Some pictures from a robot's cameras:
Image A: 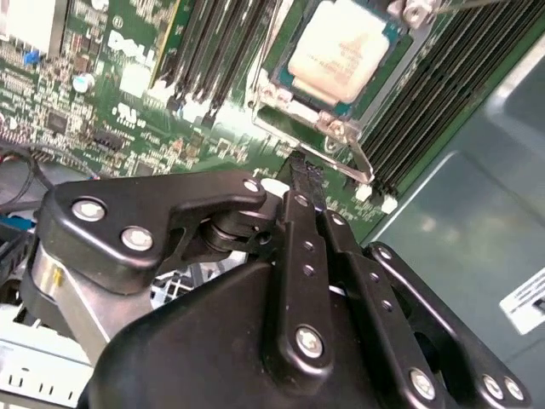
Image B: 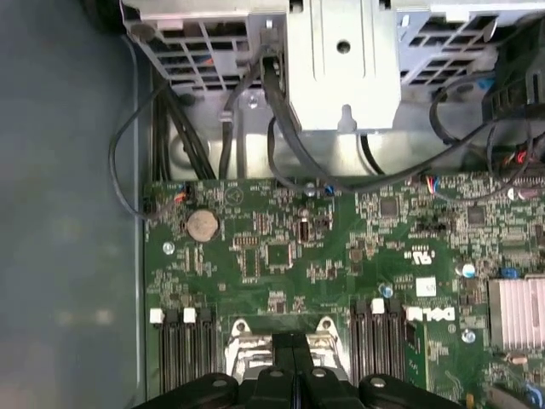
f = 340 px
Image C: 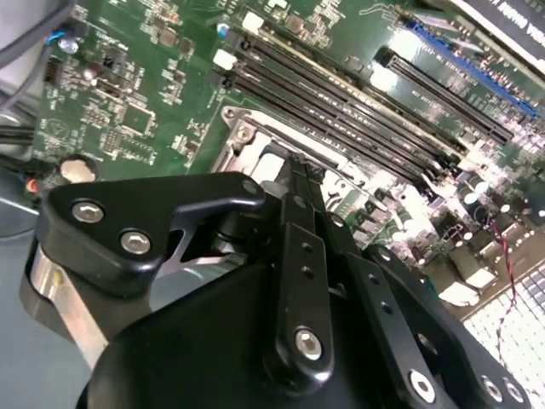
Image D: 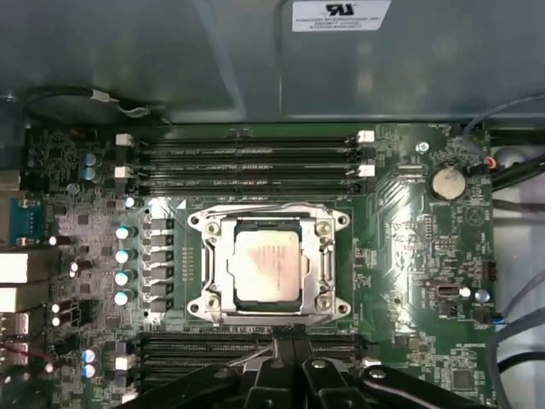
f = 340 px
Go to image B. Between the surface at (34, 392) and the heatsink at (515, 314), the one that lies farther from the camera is the heatsink at (515, 314).
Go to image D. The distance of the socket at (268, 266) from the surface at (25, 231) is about 15.7 centimetres.
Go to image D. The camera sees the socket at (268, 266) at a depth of 20.7 centimetres.
